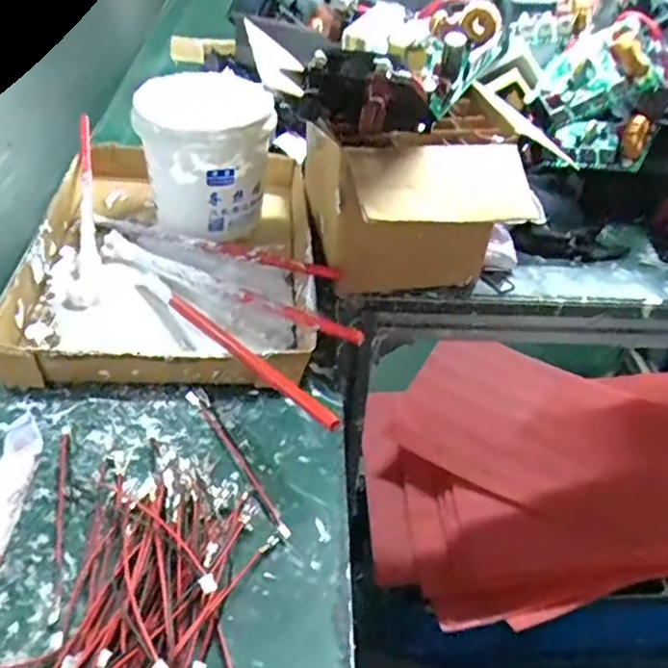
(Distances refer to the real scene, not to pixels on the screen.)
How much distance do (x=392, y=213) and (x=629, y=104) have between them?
1.265 ft

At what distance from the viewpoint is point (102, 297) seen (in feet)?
1.775

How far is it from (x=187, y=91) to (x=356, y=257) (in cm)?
23.1

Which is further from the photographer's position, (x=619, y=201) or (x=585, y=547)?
(x=585, y=547)

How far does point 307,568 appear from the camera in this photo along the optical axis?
380 millimetres

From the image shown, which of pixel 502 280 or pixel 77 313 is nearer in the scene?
pixel 77 313

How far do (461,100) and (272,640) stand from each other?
472 millimetres

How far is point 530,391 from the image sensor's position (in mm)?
1100

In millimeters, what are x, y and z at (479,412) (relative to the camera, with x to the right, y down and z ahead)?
(234, 126, 1014)

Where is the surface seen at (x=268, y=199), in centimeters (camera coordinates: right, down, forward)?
(-7.3, -14.9, 70.1)

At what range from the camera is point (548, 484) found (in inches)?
37.67

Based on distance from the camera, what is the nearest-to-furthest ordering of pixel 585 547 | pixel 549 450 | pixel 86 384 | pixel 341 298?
pixel 86 384
pixel 341 298
pixel 585 547
pixel 549 450

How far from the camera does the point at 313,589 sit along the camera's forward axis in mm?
371

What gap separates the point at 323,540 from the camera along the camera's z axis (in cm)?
39.4

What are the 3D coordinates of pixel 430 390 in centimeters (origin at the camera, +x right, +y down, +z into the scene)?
(15.9, 9.2, 103.7)

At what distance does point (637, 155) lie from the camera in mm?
674

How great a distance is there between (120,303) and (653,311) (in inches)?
18.92

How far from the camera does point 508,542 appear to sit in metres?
0.912

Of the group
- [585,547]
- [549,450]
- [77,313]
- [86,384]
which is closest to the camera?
[86,384]

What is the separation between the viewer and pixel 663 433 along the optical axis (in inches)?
40.92

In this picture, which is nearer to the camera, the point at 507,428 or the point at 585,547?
the point at 585,547

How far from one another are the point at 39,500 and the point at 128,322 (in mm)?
168

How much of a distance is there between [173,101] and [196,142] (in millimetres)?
70
